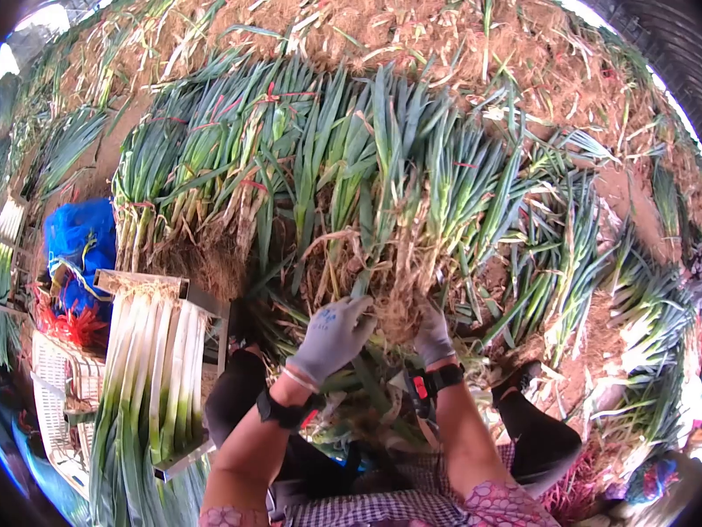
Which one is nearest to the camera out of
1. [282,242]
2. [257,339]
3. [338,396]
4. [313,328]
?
[313,328]

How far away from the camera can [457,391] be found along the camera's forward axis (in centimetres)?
37.1

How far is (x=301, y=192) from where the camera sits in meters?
0.771

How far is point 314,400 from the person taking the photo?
339 mm

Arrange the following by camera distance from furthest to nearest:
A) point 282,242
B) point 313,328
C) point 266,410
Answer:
point 282,242 > point 313,328 > point 266,410

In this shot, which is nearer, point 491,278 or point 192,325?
point 192,325

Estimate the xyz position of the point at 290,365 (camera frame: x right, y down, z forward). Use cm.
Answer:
(-7.6, 12.8, 31.5)

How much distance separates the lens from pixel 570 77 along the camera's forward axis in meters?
0.806

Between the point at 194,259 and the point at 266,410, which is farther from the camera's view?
the point at 194,259

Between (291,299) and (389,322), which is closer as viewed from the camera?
(389,322)

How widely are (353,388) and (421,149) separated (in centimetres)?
70.3

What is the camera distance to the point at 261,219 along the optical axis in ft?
2.417

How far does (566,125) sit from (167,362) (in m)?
1.968

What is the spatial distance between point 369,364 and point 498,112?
4.099 ft

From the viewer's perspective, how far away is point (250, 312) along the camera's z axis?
2.357 feet

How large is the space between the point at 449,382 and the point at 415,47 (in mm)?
1288

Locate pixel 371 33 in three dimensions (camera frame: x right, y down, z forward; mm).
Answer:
(80, -997, 852)

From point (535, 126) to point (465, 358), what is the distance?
1231mm

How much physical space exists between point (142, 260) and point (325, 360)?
72.3 cm

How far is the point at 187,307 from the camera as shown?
46.3 centimetres

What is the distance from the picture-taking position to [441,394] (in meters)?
0.386

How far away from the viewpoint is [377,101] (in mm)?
750

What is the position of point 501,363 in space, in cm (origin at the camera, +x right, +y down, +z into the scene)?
(45.8, 31.3, 69.5)
